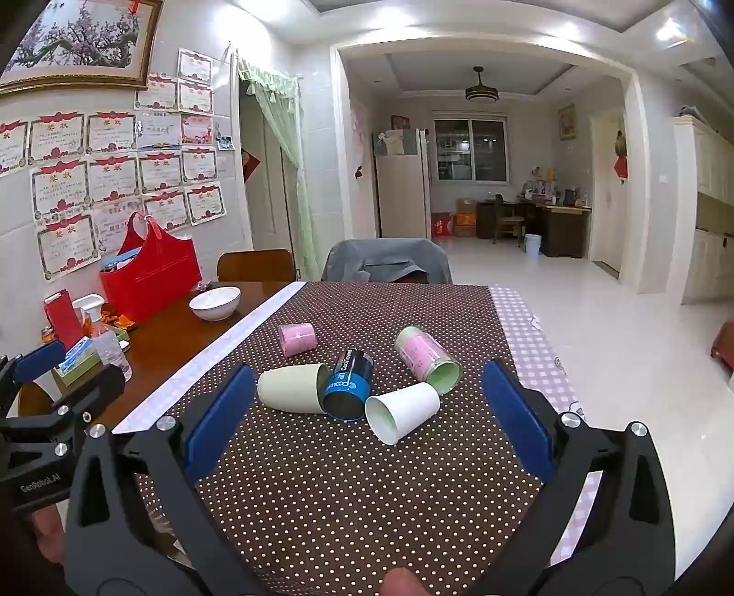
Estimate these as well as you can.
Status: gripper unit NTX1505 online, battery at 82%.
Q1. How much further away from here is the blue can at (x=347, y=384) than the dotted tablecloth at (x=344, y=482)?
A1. about 0.09 meters

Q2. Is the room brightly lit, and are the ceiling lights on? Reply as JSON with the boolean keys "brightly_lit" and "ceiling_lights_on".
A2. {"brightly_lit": true, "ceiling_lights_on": true}

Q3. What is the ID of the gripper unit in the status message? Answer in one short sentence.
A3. The gripper unit's ID is NTX1505.

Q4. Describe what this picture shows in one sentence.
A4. Several cups lie on their sides on a brown polka-dot tablecloth in a bright home, with black and blue gripper jaws in the foreground and certificates on the wall to the left.

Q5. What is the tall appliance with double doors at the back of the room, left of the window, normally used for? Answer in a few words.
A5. Keeping food cold

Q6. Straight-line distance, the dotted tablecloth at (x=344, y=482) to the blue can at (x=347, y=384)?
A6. about 0.14 meters

